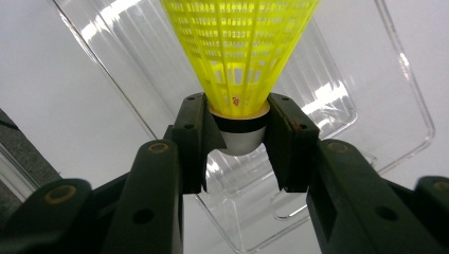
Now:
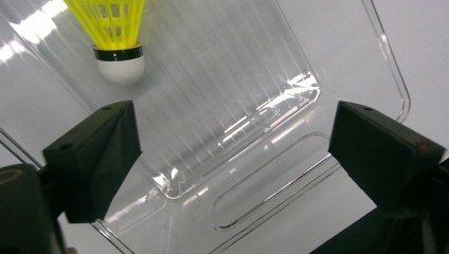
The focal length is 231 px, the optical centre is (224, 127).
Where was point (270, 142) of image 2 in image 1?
hidden
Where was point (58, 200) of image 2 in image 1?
on the gripper
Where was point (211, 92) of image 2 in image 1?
hidden
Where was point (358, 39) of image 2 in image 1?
[391, 75]
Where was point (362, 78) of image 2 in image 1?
[393, 107]
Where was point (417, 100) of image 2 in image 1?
[442, 128]
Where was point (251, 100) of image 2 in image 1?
hidden
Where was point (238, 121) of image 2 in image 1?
hidden
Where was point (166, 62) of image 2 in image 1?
hidden
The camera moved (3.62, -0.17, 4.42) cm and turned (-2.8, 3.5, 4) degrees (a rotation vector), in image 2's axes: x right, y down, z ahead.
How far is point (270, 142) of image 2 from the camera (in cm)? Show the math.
Same point in image 1: hidden, so can't triangulate
Depth ≈ 19.0 cm
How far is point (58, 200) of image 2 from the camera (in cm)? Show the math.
Same point in image 1: it moves with the camera, so can't triangulate
Depth ≈ 6.4 cm
